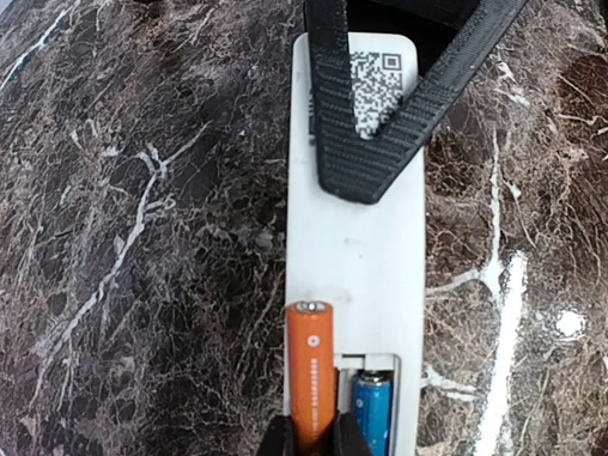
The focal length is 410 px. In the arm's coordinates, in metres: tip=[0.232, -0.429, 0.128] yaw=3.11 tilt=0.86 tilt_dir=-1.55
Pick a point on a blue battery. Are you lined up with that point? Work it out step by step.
Blue battery: pixel (371, 390)
Where the gripper would land if lowered straight down: (314, 431)
Offset right in the image: about 0.015 m
Offset up in the image: about 0.010 m
Image right, in the arm's axes = (cos(yaw), sin(yaw)) = (cos(3.11), sin(3.11)) = (-1.000, 0.032)
Image up, in the arm's axes = (-sin(yaw), cos(yaw)) = (-0.032, -1.000)
Move = offset right * image right + offset up * image up = 0.015 * (-1.000, 0.032) + 0.010 * (-0.032, -1.000) = (-0.015, -0.010) m
New position = tip + move = (0.232, -0.429) + (-0.015, -0.010) = (0.217, -0.439) m
Distance to move = sqrt((-0.015)^2 + (-0.010)^2) = 0.018 m
Lined up (within 0.02 m)? 0.018 < 0.02, so yes
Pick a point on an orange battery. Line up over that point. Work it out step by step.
Orange battery: pixel (310, 318)
Where the gripper would land if lowered straight down: (314, 431)
Offset right in the image: about 0.001 m
Offset up in the image: about 0.025 m
Image right, in the arm's axes = (cos(yaw), sin(yaw)) = (cos(3.11), sin(3.11)) = (-1.000, 0.032)
Image up, in the arm's axes = (-sin(yaw), cos(yaw)) = (-0.032, -1.000)
Move = offset right * image right + offset up * image up = 0.001 * (-1.000, 0.032) + 0.025 * (-0.032, -1.000) = (-0.002, -0.025) m
New position = tip + move = (0.232, -0.429) + (-0.002, -0.025) = (0.230, -0.454) m
Distance to move = sqrt((-0.002)^2 + (-0.025)^2) = 0.025 m
Lined up before the move (within 0.02 m)? 0.025 >= 0.02, so no
